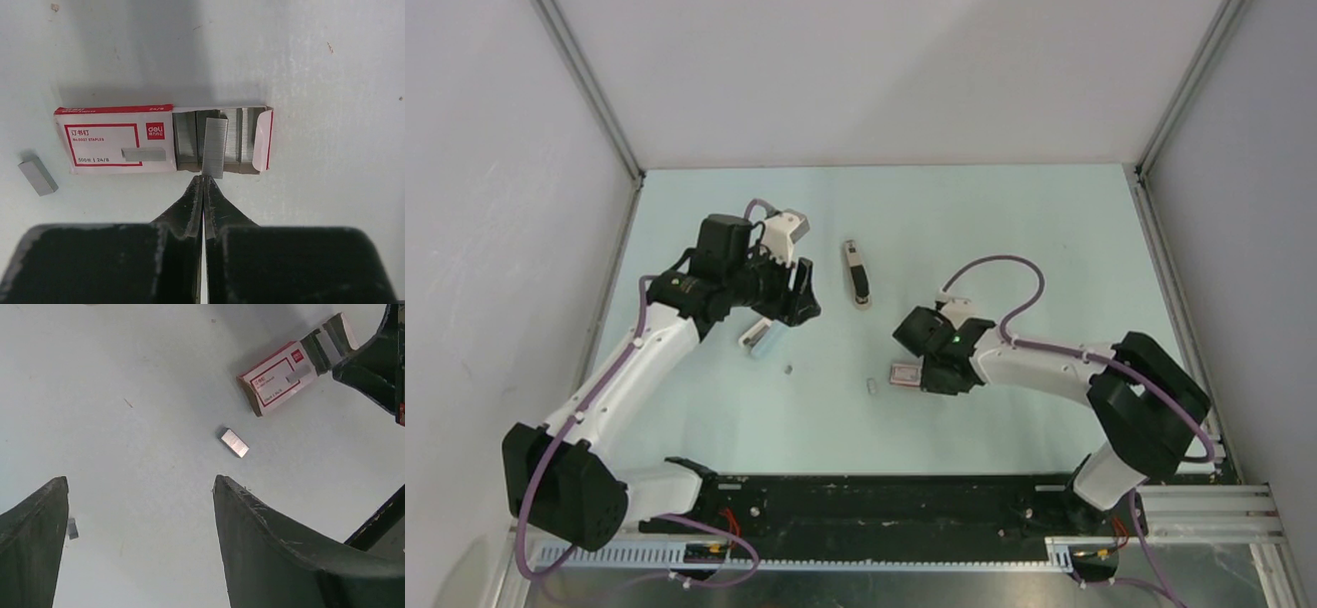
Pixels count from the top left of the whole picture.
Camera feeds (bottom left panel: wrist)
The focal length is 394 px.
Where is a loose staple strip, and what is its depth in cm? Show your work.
Pixel: (233, 442)
Endpoints: (224, 432), (245, 453)
Span in the image = sqrt((245 - 224)^2 + (453 - 432)^2) = 30 px
True span ≈ 2.7 cm
Depth = focal length * true span / span in the image = 394 * 2.7 / 30 = 35.5 cm
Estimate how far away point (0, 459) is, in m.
0.31
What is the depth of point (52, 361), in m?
0.32
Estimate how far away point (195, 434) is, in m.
0.34
